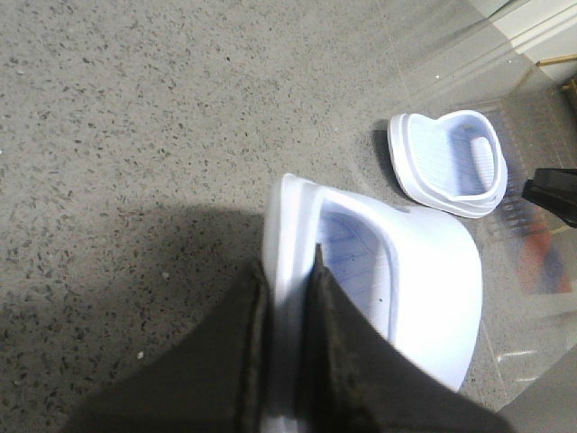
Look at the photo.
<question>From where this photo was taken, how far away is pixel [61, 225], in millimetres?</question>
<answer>That's 175 millimetres.</answer>
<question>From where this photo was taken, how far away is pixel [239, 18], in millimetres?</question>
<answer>That's 309 millimetres.</answer>
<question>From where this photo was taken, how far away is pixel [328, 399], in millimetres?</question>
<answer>That's 73 millimetres.</answer>
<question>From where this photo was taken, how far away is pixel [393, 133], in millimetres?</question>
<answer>That's 372 millimetres.</answer>
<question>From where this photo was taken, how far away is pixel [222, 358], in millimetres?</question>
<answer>That's 72 millimetres.</answer>
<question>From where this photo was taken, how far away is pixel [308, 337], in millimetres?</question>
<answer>That's 106 millimetres.</answer>
